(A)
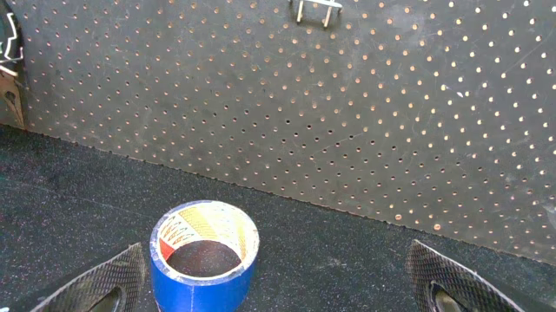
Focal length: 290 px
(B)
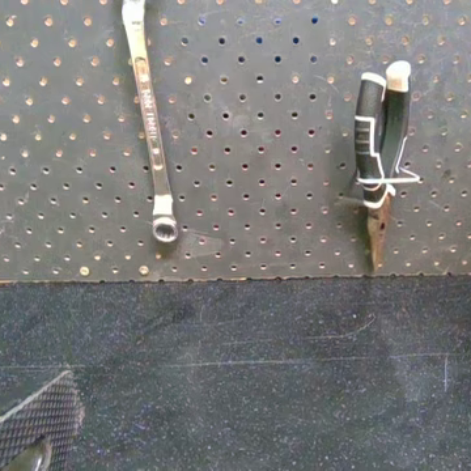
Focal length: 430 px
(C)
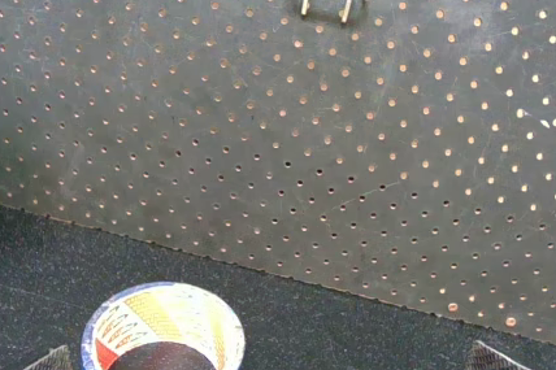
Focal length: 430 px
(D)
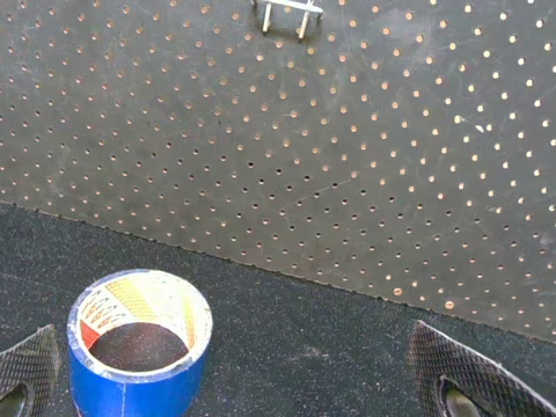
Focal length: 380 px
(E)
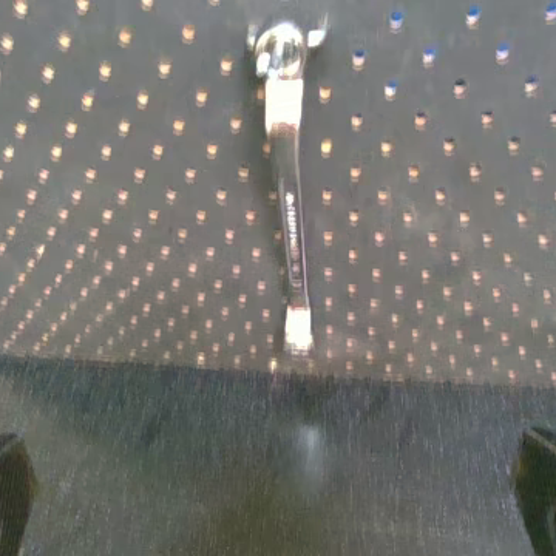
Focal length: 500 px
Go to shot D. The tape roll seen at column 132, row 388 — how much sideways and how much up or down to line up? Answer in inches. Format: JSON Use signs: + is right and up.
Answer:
{"right_in": -2.1, "up_in": -3.9}
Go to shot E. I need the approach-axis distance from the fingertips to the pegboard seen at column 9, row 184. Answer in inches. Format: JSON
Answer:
{"estimate_in": 6.8}
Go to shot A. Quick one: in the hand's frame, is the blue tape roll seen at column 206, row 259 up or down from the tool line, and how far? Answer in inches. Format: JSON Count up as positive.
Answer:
{"up_in": -5.6}
